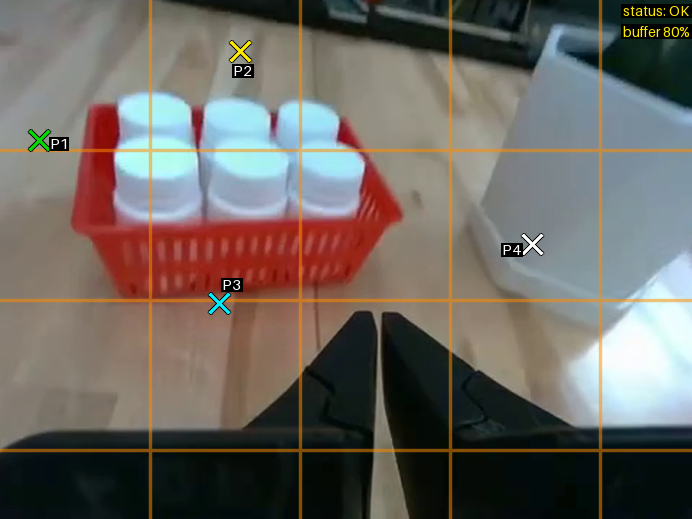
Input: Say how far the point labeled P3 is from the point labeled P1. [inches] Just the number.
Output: 7.6
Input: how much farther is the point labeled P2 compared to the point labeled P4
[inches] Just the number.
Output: 8.8
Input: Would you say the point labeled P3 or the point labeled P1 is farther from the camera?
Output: point labeled P1
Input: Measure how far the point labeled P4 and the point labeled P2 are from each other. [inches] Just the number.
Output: 15.2
